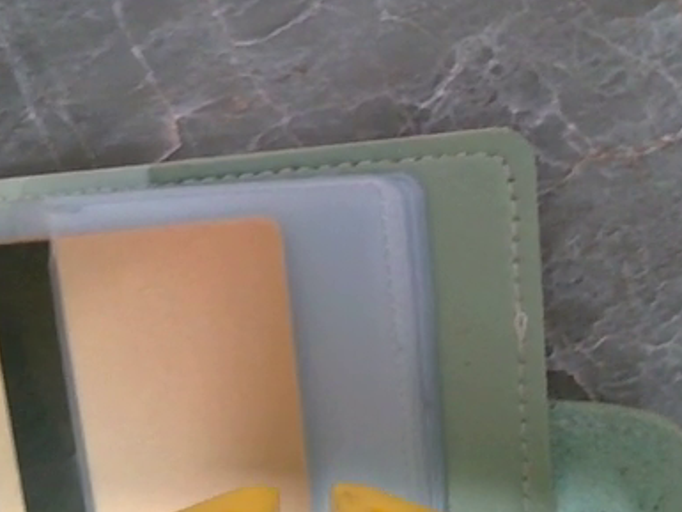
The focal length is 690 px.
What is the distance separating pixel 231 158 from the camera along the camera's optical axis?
110 mm

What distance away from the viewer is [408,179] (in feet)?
0.33

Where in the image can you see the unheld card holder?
[482,279]

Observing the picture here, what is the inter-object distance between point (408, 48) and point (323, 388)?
0.172 feet

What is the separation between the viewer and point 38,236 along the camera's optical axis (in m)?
0.11

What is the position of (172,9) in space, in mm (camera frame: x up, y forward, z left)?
(39, 107, 27)

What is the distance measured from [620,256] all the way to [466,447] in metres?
0.04

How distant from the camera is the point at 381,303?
4.03 inches

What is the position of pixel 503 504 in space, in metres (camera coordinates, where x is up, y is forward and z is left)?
(-0.038, 0.106, -0.025)

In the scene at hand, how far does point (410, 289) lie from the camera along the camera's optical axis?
101mm

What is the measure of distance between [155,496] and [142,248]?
0.04 metres

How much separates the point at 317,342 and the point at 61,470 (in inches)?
1.90

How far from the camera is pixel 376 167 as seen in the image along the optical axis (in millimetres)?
104

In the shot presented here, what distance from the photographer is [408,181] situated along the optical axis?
101 mm

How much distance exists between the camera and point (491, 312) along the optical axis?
102 millimetres
